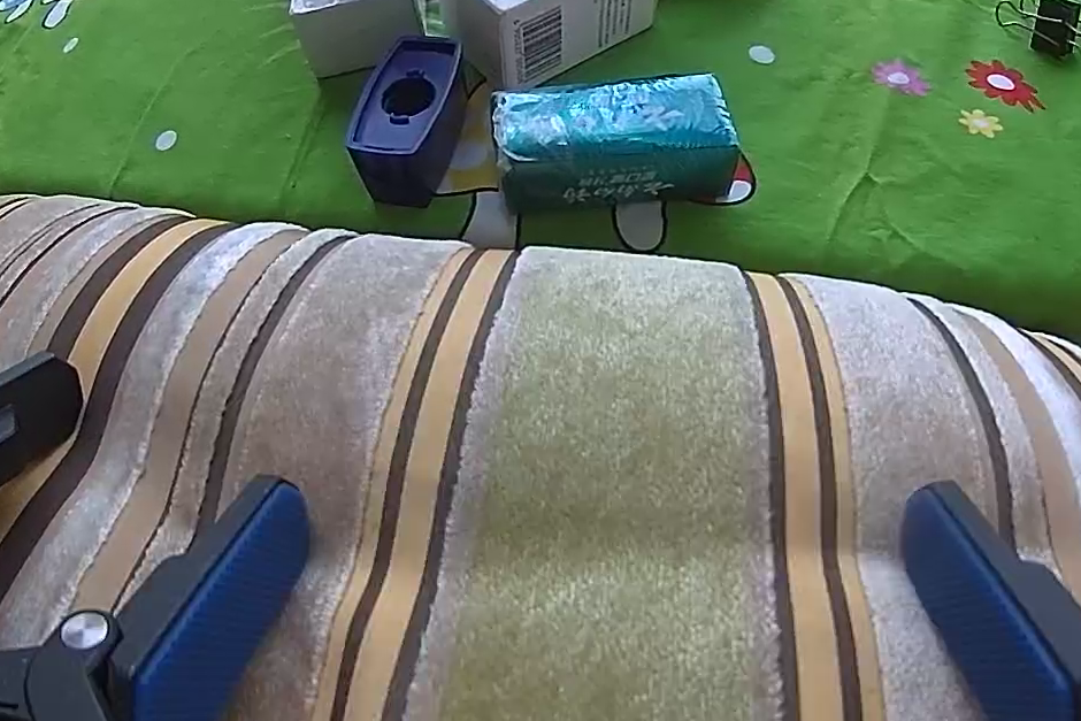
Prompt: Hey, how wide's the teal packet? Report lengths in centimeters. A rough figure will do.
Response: 4cm

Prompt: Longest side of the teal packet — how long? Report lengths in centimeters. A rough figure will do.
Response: 7cm

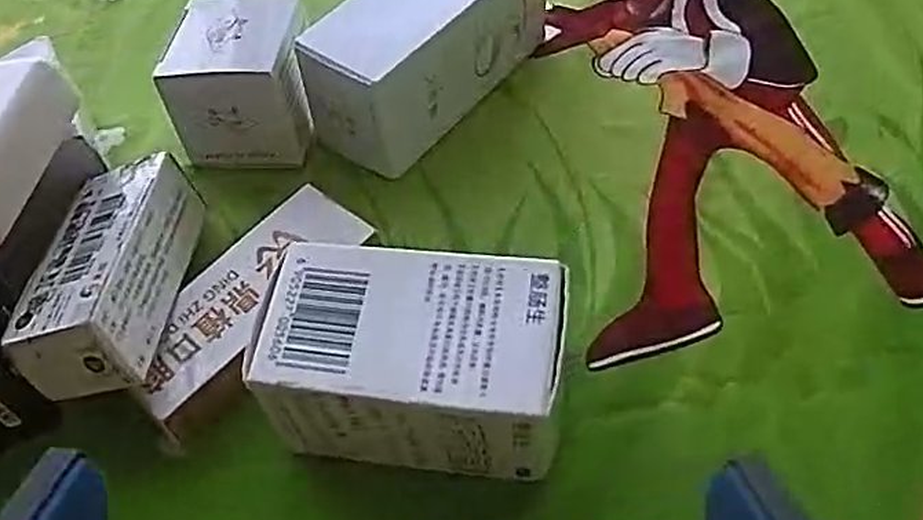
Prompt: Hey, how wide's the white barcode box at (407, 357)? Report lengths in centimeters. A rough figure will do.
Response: 7cm

